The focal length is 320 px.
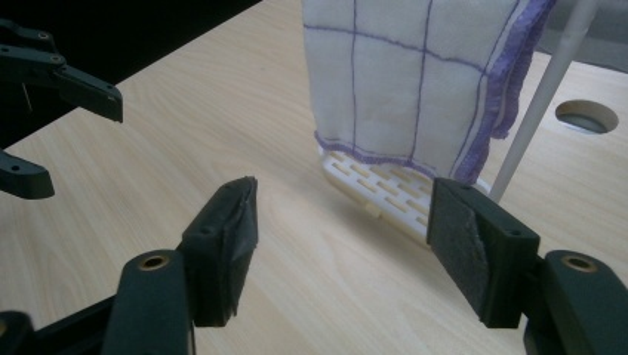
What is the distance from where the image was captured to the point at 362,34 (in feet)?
0.583

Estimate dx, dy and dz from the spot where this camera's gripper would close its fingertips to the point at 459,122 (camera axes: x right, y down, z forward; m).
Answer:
(0.068, -0.036, 0.055)

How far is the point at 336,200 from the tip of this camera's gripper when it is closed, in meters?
0.187

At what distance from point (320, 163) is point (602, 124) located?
0.909ft

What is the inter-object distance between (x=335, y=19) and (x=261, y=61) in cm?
31.4

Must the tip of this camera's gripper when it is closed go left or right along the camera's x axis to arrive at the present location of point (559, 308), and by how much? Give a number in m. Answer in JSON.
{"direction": "right", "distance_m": 0.035}

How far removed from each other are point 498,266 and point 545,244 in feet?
0.721

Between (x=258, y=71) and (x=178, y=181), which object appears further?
(x=258, y=71)

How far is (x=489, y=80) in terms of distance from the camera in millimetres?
139

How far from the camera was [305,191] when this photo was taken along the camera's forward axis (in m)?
0.311

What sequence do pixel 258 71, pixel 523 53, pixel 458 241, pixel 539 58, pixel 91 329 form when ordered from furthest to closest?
pixel 258 71 > pixel 539 58 > pixel 523 53 > pixel 458 241 > pixel 91 329

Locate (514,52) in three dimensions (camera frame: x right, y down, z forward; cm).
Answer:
(8.0, -5.0, 12.7)

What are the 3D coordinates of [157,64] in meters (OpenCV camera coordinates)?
(-0.254, -0.185, 0.523)

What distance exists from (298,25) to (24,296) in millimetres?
486

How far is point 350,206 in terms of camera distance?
29.2cm

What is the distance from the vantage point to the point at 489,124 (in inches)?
6.28

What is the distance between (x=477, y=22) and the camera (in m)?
0.132

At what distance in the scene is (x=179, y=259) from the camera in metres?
0.065

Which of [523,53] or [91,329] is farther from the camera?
[523,53]

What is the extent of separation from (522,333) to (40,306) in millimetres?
385

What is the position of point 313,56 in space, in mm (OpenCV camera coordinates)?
(0, -78, 207)

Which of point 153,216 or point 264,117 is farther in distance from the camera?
point 264,117

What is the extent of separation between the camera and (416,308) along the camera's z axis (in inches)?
9.02

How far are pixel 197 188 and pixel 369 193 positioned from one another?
0.589ft

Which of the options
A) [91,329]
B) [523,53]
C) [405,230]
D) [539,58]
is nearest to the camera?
[91,329]

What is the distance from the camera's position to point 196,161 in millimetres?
362

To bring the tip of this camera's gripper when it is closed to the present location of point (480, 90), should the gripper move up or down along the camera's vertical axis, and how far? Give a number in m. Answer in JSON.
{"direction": "up", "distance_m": 0.046}
